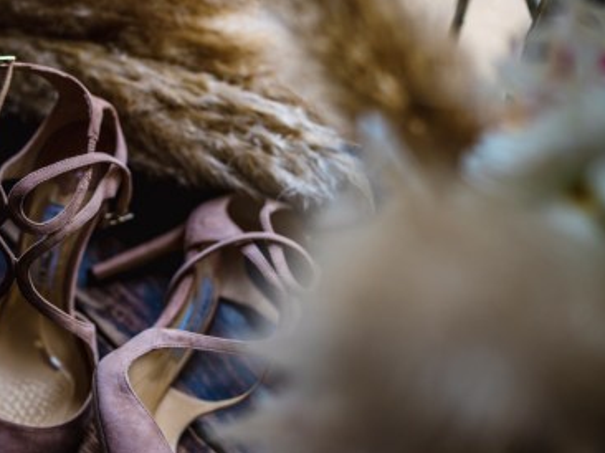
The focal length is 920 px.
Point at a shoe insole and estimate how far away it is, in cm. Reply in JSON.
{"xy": [35, 341], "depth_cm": 49.1}
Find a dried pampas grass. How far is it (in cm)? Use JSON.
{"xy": [119, 48], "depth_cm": 54.4}
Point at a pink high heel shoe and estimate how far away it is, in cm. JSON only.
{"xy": [38, 293], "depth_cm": 45.9}
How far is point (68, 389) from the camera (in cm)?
47.1
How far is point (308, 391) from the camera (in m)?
0.262
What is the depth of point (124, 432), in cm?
40.1
